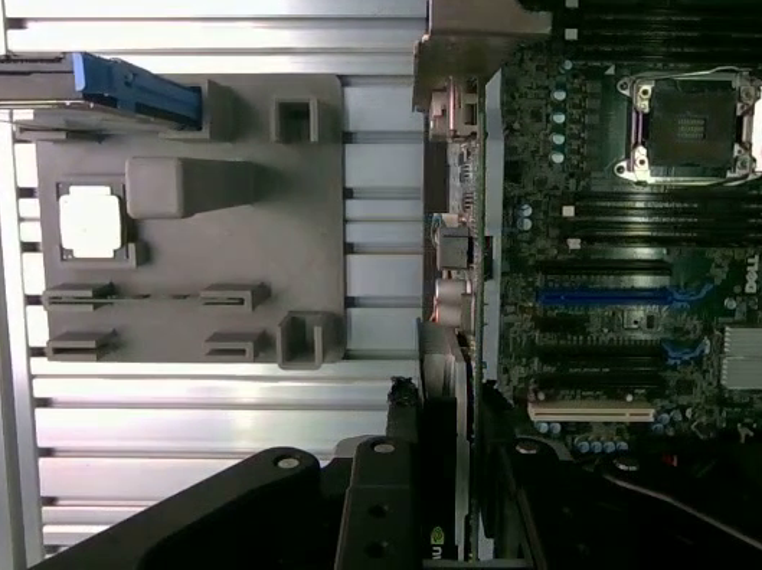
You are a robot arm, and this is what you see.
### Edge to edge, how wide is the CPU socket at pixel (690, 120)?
~3.2 in

